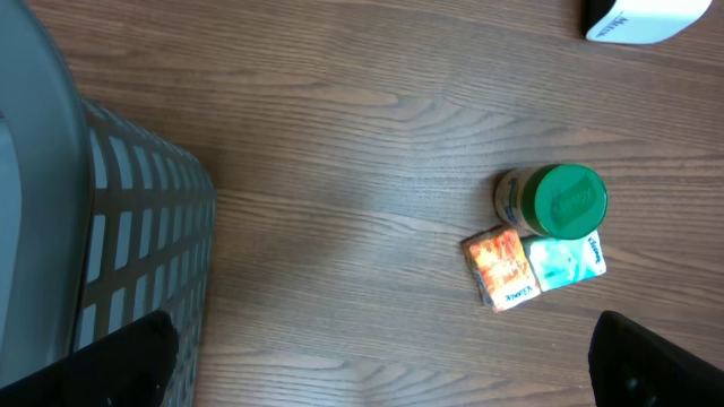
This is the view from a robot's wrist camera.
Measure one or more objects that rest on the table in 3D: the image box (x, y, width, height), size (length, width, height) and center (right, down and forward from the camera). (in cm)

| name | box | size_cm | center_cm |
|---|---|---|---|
| jar with green lid | [494, 164, 113, 76] | [7.0, 6.2, 8.5] | [17.1, -0.3, 35.0] |

